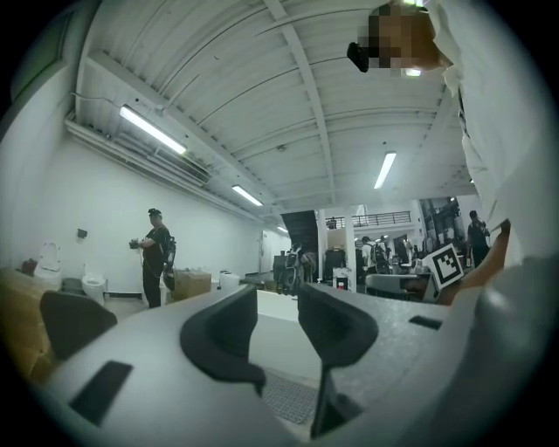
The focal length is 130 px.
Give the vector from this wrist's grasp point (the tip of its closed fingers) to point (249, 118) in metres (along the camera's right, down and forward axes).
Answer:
(-0.407, -1.524, 1.460)

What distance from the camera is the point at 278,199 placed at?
3.72m

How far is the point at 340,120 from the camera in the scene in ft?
4.99

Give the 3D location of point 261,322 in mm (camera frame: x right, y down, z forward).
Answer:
(-155, 981, 1097)

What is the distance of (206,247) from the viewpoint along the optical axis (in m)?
3.49

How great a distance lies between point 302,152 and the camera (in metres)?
2.22

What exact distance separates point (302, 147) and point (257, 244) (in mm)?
4550

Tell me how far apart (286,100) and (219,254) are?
4.12 m

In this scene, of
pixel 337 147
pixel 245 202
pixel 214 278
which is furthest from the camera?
pixel 245 202

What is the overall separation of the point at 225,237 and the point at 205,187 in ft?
5.57

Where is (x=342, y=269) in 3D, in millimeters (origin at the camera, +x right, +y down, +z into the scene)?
(1609, 1174, 2965)

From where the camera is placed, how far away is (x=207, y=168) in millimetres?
2544

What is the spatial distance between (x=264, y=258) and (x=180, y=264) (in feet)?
12.47

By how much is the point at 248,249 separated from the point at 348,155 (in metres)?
4.58

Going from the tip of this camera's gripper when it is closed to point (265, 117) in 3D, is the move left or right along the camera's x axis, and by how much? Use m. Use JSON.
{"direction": "left", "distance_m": 0.170}

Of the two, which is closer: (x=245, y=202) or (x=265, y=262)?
(x=245, y=202)

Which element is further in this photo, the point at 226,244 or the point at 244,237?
the point at 244,237

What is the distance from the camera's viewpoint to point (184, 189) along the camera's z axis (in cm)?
288.3

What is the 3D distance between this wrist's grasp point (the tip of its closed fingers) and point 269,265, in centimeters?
668.9

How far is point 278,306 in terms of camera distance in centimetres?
134.8

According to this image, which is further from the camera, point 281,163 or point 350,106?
point 281,163

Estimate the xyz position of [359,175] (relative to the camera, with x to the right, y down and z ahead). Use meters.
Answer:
(1.920, -1.082, 2.723)

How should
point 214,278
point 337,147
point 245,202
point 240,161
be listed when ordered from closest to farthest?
point 337,147 < point 240,161 < point 214,278 < point 245,202

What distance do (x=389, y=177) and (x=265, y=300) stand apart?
3.76 meters

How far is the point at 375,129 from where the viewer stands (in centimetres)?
152.1

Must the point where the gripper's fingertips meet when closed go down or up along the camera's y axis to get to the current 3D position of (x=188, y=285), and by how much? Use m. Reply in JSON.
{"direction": "down", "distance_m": 1.203}

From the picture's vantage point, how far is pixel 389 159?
167.1cm
